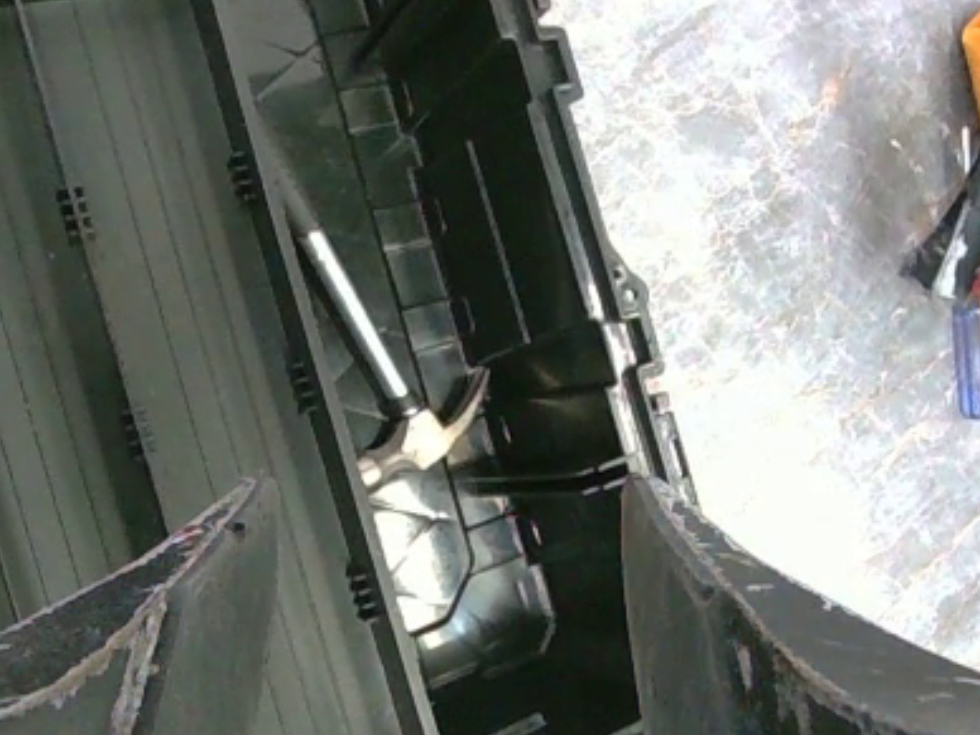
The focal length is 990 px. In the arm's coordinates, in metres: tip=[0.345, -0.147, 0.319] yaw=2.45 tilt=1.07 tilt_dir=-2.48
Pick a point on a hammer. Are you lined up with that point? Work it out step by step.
Hammer: pixel (400, 400)
Going straight down, the gripper lands at: (193, 525)
Gap right in the image ≈ 0.088 m
Gap up in the image ≈ 0.057 m
Image right, in the arm's axes = (cos(yaw), sin(yaw)) = (cos(2.45), sin(2.45)) = (-0.770, 0.638)
Image up, in the arm's axes = (-sin(yaw), cos(yaw)) = (-0.638, -0.770)
Move = gap right · image right + gap up · image up = 0.088 · (-0.770, 0.638) + 0.057 · (-0.638, -0.770) = (-0.104, 0.012) m
Target = tip + move = (0.345, -0.147) + (-0.104, 0.012) = (0.241, -0.135) m
Length of the move = √((-0.104)² + 0.012²) = 0.105 m
Lined up (within 0.02 m)? 0.105 ≥ 0.02, so no
